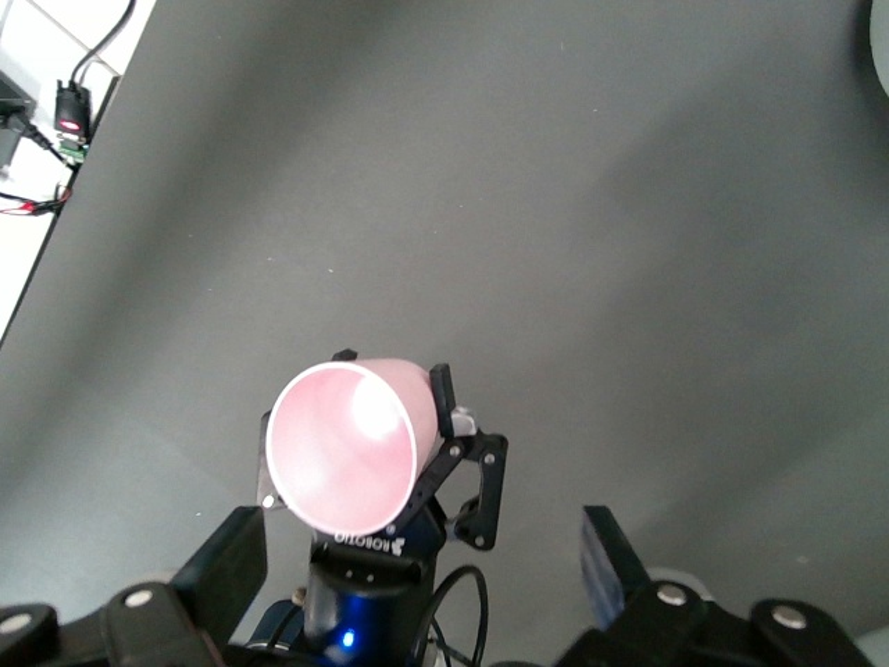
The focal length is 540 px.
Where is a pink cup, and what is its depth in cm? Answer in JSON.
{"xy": [353, 424], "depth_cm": 28.2}
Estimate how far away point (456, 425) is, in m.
0.283
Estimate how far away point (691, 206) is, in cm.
54.1
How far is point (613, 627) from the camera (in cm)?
9.5
